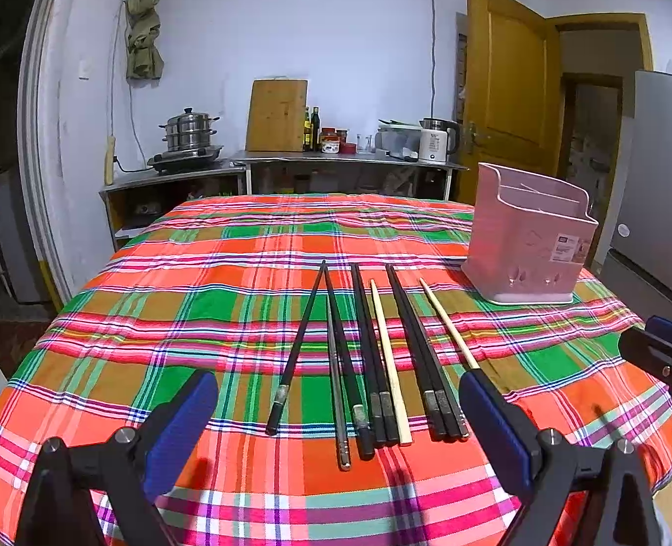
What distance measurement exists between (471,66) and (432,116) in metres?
0.479

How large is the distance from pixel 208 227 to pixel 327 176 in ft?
4.318

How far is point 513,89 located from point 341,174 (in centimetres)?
120.9

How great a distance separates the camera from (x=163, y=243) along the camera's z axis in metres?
0.399

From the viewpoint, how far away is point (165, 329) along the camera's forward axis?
9.28 inches

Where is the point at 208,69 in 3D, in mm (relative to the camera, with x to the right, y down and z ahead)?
(-724, -1168, 1333)

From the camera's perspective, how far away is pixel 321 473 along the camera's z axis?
137mm

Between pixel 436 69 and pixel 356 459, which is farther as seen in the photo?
pixel 436 69

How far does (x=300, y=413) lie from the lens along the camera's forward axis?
0.578 feet

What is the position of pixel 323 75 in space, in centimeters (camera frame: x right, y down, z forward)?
(-6.9, -114.4, 148.8)

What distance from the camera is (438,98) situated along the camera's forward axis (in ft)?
5.414

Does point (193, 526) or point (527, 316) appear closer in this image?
point (193, 526)

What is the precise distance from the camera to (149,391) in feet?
0.572

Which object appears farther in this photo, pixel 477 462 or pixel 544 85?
pixel 544 85

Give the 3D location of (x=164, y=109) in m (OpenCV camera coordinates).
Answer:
(-0.995, -0.963, 1.373)

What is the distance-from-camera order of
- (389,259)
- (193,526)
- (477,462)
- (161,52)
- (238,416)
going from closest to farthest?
(193,526), (477,462), (238,416), (389,259), (161,52)

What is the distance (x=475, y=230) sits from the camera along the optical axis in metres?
0.335

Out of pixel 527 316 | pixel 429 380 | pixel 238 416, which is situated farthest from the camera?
pixel 527 316

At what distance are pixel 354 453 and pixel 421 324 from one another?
13.9 cm

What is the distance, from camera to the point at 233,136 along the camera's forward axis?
5.088 feet

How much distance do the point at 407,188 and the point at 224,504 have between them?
1.796m

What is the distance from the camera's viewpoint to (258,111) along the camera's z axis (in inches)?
58.88

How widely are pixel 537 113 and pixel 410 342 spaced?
2034 mm
